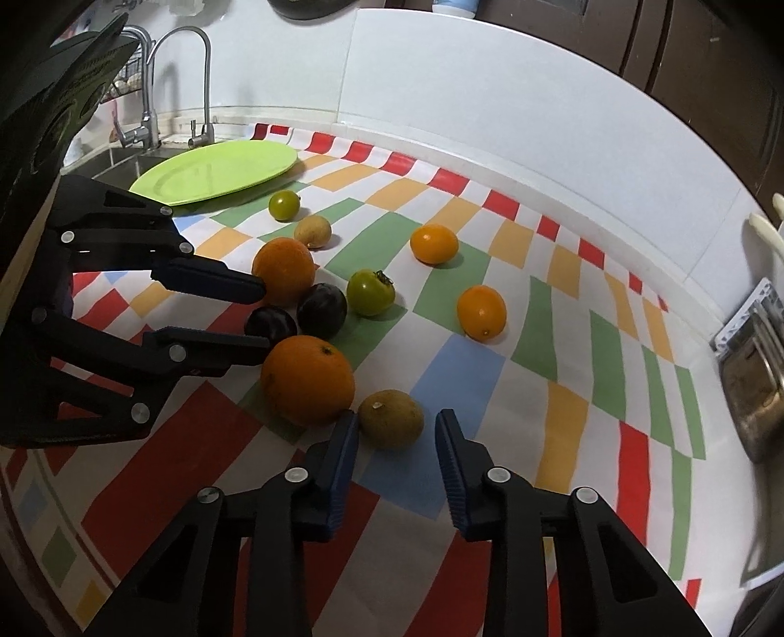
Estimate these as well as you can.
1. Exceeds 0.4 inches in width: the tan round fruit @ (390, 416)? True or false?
true
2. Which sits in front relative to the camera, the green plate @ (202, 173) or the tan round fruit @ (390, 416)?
the tan round fruit
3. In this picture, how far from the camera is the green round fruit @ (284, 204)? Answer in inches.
8.8 inches
